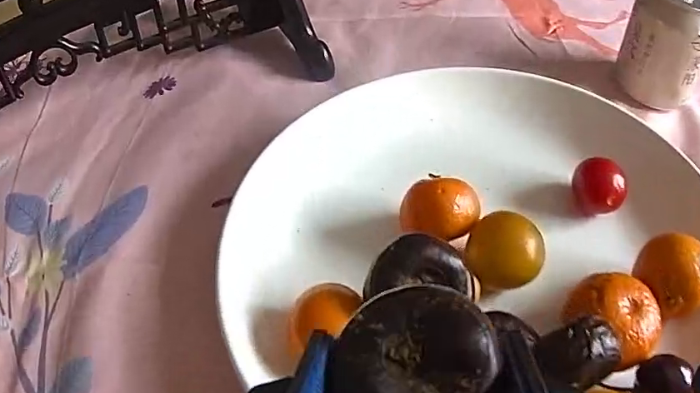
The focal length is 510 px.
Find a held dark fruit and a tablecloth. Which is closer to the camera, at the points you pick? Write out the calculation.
Held dark fruit: pixel (416, 371), depth ≈ 10.6 cm
Tablecloth: pixel (23, 266), depth ≈ 23.5 cm
Depths: 10.6 < 23.5
Answer: held dark fruit
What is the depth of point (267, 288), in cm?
22.2
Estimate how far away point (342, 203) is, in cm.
26.8
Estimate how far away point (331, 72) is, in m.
0.355
